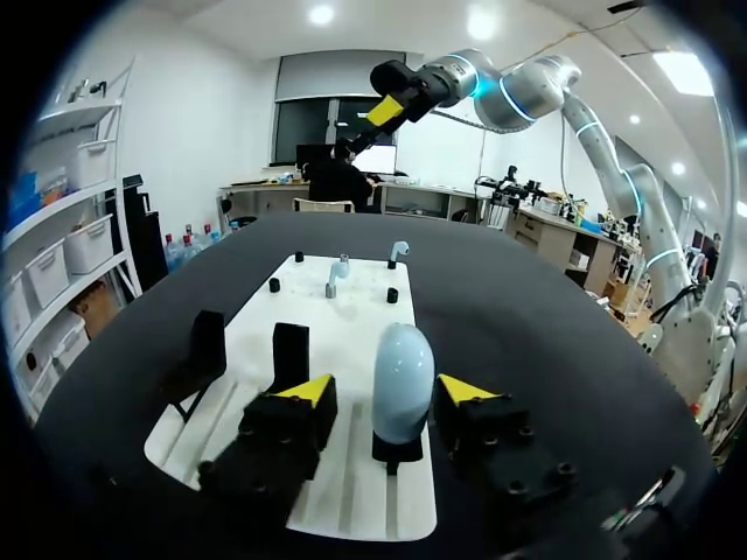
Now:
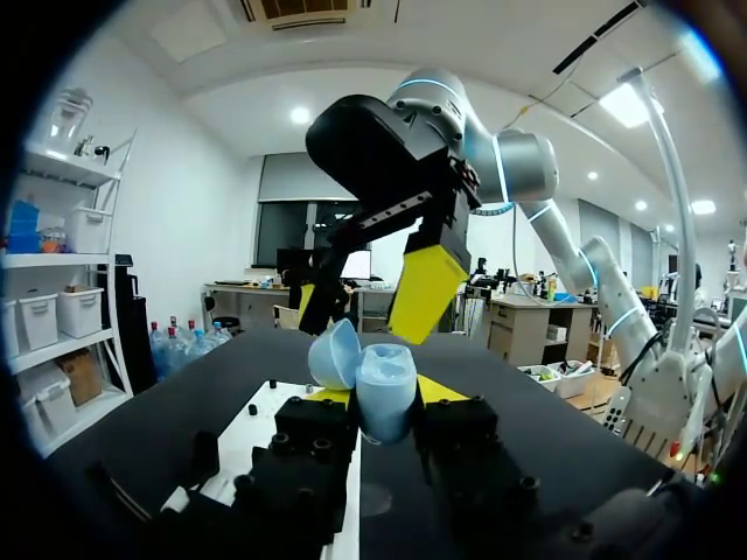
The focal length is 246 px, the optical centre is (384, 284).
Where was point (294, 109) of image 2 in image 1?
[315, 10]
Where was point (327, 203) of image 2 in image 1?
[350, 99]
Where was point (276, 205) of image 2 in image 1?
[294, 104]
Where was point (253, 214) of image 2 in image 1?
[270, 114]
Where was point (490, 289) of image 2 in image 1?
[519, 199]
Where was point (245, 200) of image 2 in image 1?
[260, 102]
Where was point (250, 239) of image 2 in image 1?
[267, 139]
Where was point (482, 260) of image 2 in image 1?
[513, 169]
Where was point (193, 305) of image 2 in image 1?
[208, 210]
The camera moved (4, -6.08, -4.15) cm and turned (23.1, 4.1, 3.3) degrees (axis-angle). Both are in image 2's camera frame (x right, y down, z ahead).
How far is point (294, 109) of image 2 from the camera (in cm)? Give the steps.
In image 1: (315, 10)
Lens distortion: too large to triangulate
Depth ~ 184.3 cm
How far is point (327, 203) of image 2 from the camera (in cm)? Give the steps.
In image 1: (350, 99)
Lens distortion: too large to triangulate
Depth ~ 292.0 cm
